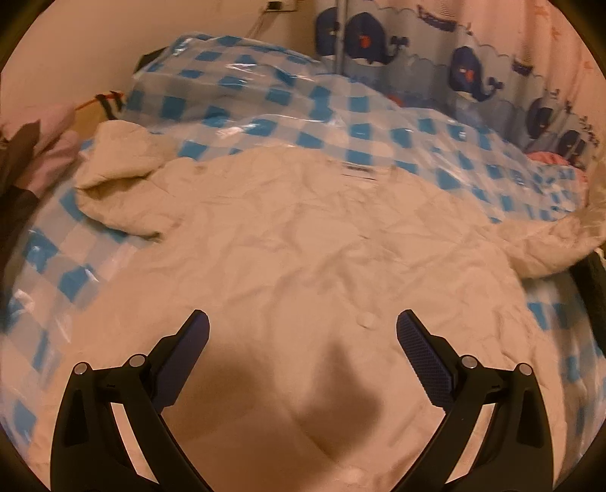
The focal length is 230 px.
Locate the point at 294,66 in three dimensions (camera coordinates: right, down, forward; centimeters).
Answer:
(-1.6, -47.5, 48.2)

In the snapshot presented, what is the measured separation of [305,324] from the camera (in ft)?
0.61

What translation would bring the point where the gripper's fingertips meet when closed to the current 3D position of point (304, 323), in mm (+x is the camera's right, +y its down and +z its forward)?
(3, 27, 57)

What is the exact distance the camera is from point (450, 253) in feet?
0.86

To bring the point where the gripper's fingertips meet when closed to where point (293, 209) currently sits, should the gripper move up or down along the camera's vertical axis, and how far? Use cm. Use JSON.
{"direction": "up", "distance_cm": 8.5}

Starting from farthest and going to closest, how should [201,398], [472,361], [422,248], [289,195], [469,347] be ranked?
[289,195] → [422,248] → [469,347] → [201,398] → [472,361]

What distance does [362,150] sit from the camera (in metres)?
0.46

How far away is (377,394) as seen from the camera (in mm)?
149

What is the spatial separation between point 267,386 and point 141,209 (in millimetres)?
266

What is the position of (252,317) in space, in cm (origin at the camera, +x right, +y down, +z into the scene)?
(-4.0, 5.8, 18.7)

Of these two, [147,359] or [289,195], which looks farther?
[289,195]

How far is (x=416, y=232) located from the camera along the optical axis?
0.29m

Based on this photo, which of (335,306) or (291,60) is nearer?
(335,306)

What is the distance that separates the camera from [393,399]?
146 mm

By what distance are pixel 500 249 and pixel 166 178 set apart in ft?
1.79

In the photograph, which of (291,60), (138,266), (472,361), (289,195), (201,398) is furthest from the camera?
(291,60)

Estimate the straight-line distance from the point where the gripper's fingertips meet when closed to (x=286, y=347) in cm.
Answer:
6.0

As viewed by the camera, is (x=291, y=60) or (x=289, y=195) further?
(x=291, y=60)

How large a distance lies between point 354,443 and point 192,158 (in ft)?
1.60

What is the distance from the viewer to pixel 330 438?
0.408ft

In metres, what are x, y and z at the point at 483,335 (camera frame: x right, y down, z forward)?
(0.198, 0.095, 0.184)

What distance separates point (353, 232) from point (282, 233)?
8.6 cm

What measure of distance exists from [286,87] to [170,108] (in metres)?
0.28

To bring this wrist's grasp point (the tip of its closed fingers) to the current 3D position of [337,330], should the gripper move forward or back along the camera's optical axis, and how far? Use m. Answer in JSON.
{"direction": "forward", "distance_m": 0.053}

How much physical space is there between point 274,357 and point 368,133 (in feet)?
1.73

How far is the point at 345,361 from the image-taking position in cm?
16.6

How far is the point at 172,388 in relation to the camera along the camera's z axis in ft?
0.22
